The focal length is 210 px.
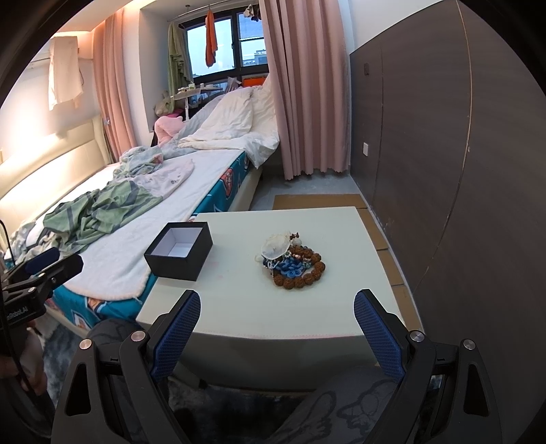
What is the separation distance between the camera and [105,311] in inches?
11.72

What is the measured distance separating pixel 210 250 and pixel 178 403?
1.777ft

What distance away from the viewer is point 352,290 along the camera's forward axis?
1.061 feet

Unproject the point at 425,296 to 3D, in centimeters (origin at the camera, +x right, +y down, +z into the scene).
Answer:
(59.4, 24.6, 66.0)

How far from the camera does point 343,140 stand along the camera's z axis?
1649 millimetres

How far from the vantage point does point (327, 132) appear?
1623mm

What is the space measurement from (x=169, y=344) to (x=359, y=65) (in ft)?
5.941

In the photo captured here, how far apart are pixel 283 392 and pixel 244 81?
9.553 feet

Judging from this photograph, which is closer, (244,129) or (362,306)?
(362,306)

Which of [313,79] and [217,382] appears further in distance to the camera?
[313,79]

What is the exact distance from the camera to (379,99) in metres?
0.950

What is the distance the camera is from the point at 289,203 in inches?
60.28

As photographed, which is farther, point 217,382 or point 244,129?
point 244,129

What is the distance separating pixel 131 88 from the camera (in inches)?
57.14

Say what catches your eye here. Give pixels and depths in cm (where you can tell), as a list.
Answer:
- dark panelled wall (461,171)
- open black box (179,250): 44.5 cm
- white table (239,301): 33.0 cm

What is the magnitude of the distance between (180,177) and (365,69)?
1393 mm

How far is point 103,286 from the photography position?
0.351m

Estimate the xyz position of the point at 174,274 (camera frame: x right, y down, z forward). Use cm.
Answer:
(-19.4, 7.5, 36.6)
